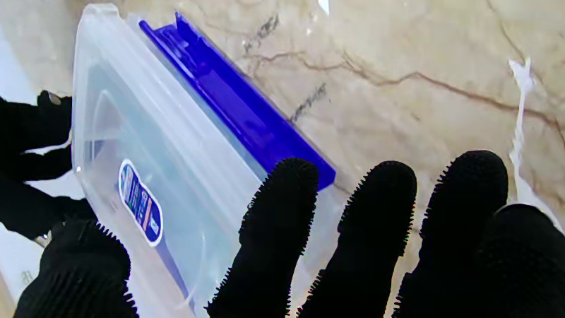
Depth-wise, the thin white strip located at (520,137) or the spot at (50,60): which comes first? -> Going with the thin white strip located at (520,137).
